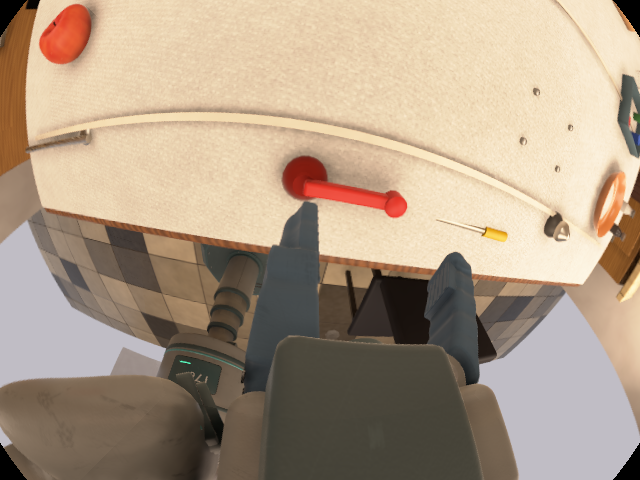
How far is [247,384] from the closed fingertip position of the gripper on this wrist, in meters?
0.11

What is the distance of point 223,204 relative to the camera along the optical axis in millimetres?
273

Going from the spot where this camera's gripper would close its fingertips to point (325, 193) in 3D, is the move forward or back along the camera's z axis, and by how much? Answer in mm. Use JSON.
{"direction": "forward", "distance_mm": 76}

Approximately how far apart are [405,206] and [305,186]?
107 millimetres

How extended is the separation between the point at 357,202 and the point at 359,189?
14mm

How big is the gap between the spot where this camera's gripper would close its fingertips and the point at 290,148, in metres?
0.13

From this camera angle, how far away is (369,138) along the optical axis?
0.23 meters

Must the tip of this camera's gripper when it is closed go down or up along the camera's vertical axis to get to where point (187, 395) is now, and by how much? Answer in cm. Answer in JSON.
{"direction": "down", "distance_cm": 4.2}

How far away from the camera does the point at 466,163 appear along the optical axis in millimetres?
243

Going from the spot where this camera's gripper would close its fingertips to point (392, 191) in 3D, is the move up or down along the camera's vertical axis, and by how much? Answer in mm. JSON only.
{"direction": "up", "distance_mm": 44}

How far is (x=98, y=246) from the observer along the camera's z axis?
1.27 m

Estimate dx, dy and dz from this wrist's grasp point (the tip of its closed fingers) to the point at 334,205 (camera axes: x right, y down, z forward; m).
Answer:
(0.022, -0.033, 0.128)

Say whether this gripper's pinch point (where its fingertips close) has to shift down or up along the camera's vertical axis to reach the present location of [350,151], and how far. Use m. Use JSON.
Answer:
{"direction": "up", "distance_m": 0.089}

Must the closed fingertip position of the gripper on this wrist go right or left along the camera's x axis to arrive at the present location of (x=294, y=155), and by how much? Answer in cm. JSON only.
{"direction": "left", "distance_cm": 2.4}

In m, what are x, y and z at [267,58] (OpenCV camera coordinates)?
(-0.054, -0.187, 0.179)

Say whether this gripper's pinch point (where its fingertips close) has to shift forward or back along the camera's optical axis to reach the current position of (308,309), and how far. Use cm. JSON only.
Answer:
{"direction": "back", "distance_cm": 8.1}

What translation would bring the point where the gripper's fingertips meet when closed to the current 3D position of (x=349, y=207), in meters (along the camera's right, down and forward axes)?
(0.041, -0.031, 0.129)

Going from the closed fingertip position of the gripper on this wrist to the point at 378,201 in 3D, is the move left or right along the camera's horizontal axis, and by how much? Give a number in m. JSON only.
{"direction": "right", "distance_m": 0.066}

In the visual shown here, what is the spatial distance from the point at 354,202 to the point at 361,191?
0.01 m

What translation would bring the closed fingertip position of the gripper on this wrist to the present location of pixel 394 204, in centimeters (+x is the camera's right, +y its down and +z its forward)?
(8.2, -2.7, 7.7)
